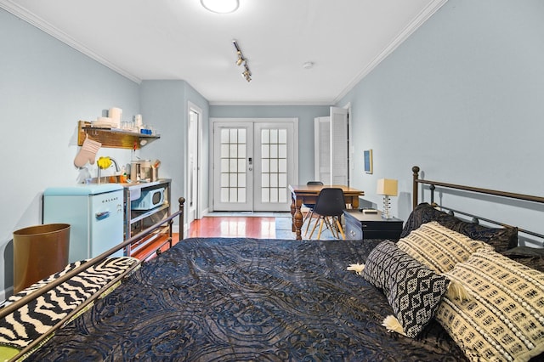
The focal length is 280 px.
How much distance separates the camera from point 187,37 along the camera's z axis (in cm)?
300

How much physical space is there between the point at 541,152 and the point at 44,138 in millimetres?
3887

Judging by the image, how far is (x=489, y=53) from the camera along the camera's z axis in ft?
5.63

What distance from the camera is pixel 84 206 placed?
9.00 ft

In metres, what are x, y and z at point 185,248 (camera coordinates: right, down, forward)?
(-0.61, 0.48, 1.98)

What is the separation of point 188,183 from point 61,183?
1937 millimetres

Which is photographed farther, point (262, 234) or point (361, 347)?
point (262, 234)

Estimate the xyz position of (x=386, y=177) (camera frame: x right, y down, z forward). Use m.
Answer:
(1.38, -0.05, 3.37)

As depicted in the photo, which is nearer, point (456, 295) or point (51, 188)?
point (456, 295)

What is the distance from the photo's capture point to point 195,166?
221 inches

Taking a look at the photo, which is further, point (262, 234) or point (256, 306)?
point (262, 234)

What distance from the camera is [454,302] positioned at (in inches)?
40.5

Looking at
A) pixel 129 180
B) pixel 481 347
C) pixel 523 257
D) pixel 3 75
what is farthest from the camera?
pixel 129 180

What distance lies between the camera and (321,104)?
6246mm

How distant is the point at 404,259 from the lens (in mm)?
1294

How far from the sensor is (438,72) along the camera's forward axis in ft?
7.41

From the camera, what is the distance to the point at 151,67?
13.1 ft

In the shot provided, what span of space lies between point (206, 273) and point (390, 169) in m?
2.52

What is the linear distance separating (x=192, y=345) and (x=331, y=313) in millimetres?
552

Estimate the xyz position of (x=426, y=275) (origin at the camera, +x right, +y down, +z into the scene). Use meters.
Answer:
(0.60, 0.37, 1.09)

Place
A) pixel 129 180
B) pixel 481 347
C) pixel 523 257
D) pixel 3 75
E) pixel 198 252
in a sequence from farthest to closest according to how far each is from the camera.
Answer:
1. pixel 129 180
2. pixel 3 75
3. pixel 198 252
4. pixel 523 257
5. pixel 481 347

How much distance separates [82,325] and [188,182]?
383 centimetres

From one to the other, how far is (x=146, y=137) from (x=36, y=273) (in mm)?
2654
